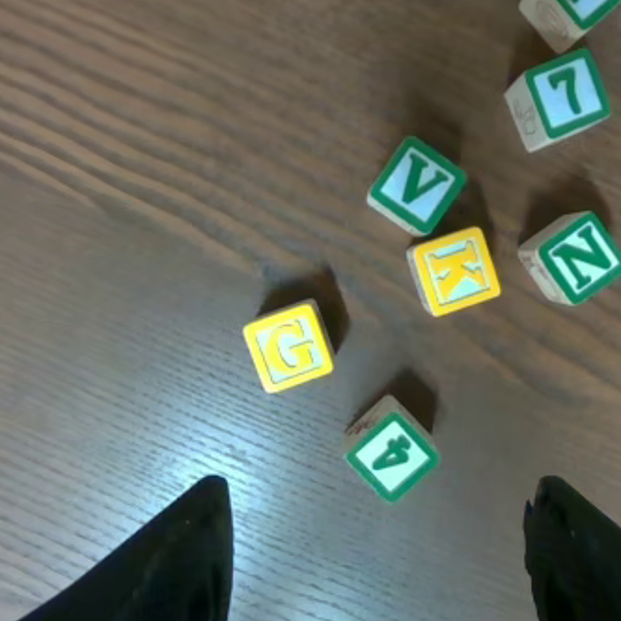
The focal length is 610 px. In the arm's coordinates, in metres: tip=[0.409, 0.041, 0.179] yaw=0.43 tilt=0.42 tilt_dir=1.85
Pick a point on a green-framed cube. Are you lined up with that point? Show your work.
Green-framed cube: pixel (418, 185)
Going straight down, the gripper lands at: (344, 355)
Offset right in the picture ≈ 0.028 m
Offset up in the picture ≈ 0.073 m
Picture right, in the arm's axes = (cos(yaw), sin(yaw)) = (cos(0.43), sin(0.43)) = (0.909, 0.417)
Picture up, in the arm's axes = (-sin(yaw), cos(yaw)) = (-0.417, 0.909)
Move = offset right × picture right + offset up × picture up = 0.028 × (0.909, 0.417) + 0.073 × (-0.417, 0.909) = (-0.005, 0.078) m
New position = tip + move = (0.409, 0.041) + (-0.005, 0.078) = (0.404, 0.119) m
Length of the move = √((-0.005)² + 0.078²) = 0.078 m
Lined up (within 0.02 m)? 0.078 ≥ 0.02, so no
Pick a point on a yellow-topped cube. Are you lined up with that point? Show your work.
Yellow-topped cube: pixel (286, 336)
Going straight down, the gripper lands at: (344, 355)
Offset right in the picture ≈ -0.025 m
Offset up in the picture ≈ 0.011 m
Picture right, in the arm's axes = (cos(yaw), sin(yaw)) = (cos(0.43), sin(0.43)) = (0.909, 0.417)
Picture up, in the arm's axes = (-sin(yaw), cos(yaw)) = (-0.417, 0.909)
Move = offset right × picture right + offset up × picture up = -0.025 × (0.909, 0.417) + 0.011 × (-0.417, 0.909) = (-0.027, 0.000) m
New position = tip + move = (0.409, 0.041) + (-0.027, 0.000) = (0.382, 0.041) m
Length of the move = √((-0.027)² + 0.000²) = 0.027 m
Lined up (within 0.02 m)? 0.027 ≥ 0.02, so no
